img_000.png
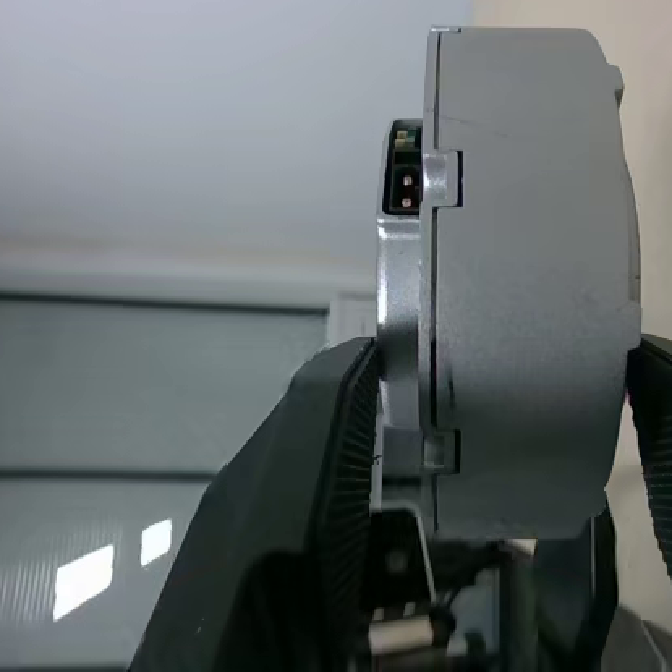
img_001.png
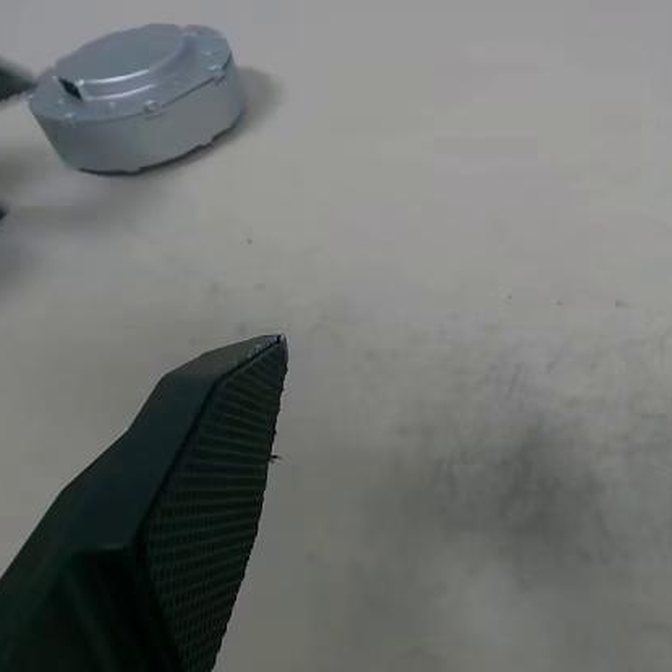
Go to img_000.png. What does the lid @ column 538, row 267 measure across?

0.030 m.

